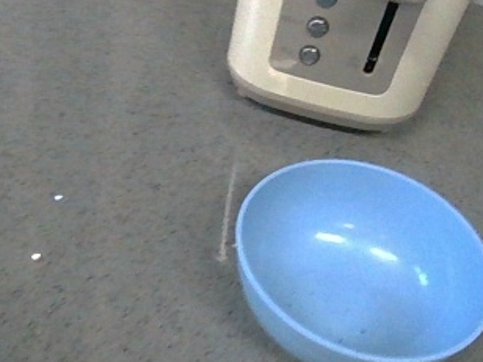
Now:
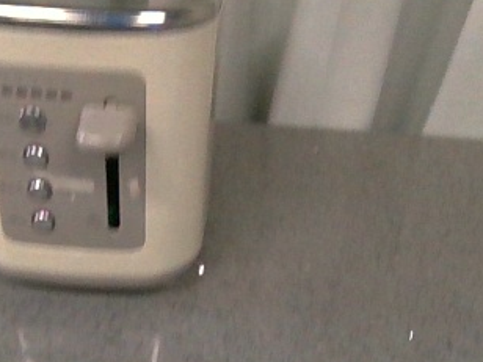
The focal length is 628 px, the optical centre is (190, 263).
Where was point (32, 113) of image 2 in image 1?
out of view
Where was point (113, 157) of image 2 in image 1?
[392, 9]
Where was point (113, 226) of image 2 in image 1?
[367, 70]
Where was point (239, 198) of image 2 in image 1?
[442, 68]
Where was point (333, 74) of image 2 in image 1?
out of view
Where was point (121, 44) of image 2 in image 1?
out of view
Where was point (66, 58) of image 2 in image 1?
out of view
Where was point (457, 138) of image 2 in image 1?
out of view
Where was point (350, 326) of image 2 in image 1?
out of view
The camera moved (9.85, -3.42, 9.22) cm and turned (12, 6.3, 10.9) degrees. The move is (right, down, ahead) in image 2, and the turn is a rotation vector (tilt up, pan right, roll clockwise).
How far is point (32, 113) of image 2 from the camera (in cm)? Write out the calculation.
Same point in image 1: out of view, so can't triangulate
Estimated depth ≈ 32.4 cm
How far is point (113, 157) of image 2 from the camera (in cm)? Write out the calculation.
Same point in image 1: (392, 9)
Lens distortion: small
With the camera's turn undone = (392, 9) rotated by (-12, -6.3, -10.9) degrees = (273, 132)
Parallax in x = 273 − 113 = 160 px
Pixels from centre = 273 − 190 = 83 px
Depth = (focal length × move right − pixels from centre × move ahead) / parallax = (628 × 9.85 − 83 × 9.22) / 160 = (6185.8 − 765.26) / 160 = 5420.54 / 160 = 33.9 cm
